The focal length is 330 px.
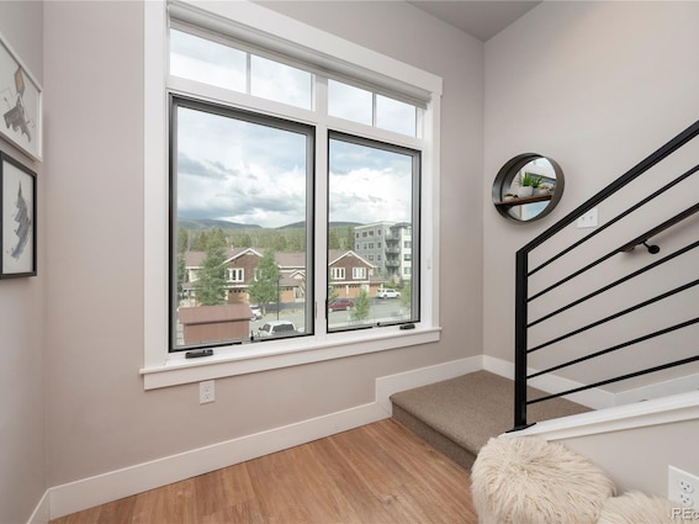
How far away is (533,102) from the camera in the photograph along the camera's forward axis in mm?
2494

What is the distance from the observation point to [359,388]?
2265mm

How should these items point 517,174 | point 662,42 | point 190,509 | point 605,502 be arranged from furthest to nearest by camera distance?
1. point 517,174
2. point 662,42
3. point 190,509
4. point 605,502

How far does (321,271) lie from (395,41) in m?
1.76

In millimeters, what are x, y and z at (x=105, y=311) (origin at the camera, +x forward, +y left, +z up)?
(1582, 1157, -234)

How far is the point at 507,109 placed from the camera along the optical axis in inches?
105

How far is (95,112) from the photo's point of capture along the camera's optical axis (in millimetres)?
1560

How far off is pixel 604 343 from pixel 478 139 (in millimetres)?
1837

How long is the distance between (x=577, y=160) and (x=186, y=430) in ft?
9.68

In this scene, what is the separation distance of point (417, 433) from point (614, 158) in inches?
85.6

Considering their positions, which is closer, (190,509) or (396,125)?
(190,509)

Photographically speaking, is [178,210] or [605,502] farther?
[178,210]

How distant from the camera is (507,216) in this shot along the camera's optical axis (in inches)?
103

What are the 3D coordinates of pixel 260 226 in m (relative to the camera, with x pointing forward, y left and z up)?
(2.07, 0.56, 0.23)

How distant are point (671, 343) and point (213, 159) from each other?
111 inches

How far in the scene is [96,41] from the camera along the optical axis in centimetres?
156

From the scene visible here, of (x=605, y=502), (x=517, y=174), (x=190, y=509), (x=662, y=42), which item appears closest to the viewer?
(x=605, y=502)

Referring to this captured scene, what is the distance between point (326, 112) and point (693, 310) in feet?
7.93

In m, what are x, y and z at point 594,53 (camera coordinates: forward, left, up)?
(2.14, -1.64, 1.39)

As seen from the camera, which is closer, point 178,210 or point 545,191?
point 178,210

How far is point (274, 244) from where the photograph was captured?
2.11 metres

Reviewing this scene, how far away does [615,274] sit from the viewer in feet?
6.62

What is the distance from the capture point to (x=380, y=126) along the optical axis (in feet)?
8.01
